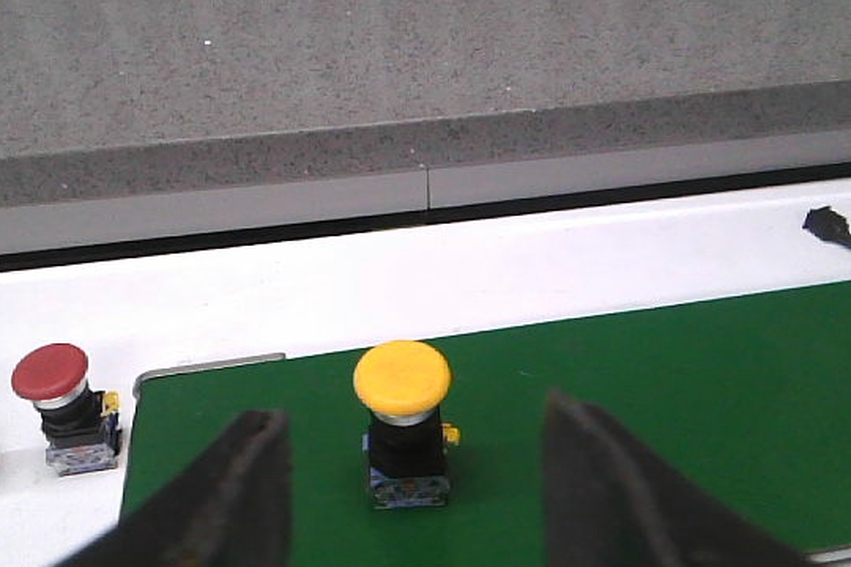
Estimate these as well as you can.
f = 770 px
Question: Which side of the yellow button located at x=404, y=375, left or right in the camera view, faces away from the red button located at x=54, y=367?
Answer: right

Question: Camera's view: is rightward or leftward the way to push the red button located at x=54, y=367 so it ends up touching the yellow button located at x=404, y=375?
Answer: rightward

